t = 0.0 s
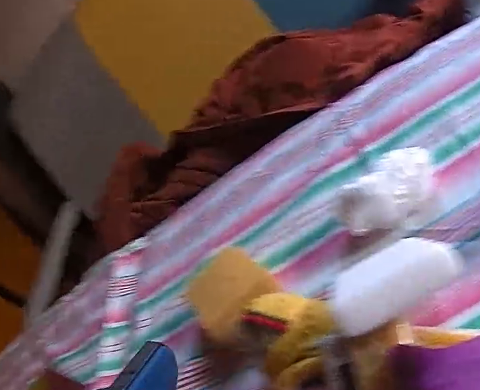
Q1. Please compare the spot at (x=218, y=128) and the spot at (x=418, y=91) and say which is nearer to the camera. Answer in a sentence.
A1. In this photo, of the spot at (x=218, y=128) and the spot at (x=418, y=91), the one closer to the camera is the spot at (x=418, y=91).

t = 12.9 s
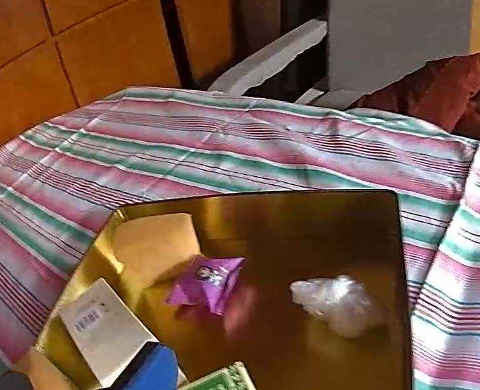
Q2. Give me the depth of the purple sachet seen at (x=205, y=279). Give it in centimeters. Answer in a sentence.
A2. By my estimate, the purple sachet seen at (x=205, y=279) is 32.6cm from the camera.

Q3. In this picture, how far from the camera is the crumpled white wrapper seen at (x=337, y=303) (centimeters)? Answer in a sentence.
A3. The distance from the camera to the crumpled white wrapper seen at (x=337, y=303) comes out to 27.1cm.

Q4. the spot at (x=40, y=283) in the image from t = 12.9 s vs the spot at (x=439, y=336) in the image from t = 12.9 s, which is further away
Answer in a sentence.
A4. Of the pair the spot at (x=40, y=283) in the image from t = 12.9 s and the spot at (x=439, y=336) in the image from t = 12.9 s, the one farther out is the spot at (x=40, y=283) in the image from t = 12.9 s.

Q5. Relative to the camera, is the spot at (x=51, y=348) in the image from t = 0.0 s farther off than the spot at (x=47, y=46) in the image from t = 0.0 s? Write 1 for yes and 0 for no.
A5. 0

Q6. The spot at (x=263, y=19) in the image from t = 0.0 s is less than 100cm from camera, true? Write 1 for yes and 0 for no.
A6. 1

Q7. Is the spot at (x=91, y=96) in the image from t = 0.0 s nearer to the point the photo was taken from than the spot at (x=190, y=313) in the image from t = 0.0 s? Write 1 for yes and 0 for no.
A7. 0

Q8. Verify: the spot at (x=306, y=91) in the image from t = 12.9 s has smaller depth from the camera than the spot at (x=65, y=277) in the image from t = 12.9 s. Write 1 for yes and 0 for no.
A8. 0

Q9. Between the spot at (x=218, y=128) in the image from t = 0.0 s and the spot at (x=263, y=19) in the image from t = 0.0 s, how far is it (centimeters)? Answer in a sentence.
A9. The distance of the spot at (x=263, y=19) in the image from t = 0.0 s from the spot at (x=218, y=128) in the image from t = 0.0 s is about 42.7cm.

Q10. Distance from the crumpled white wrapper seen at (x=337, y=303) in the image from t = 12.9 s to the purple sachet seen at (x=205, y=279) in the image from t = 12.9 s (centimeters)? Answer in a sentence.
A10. A string stretched from the purple sachet seen at (x=205, y=279) in the image from t = 12.9 s to the crumpled white wrapper seen at (x=337, y=303) in the image from t = 12.9 s would measure 11.0cm.

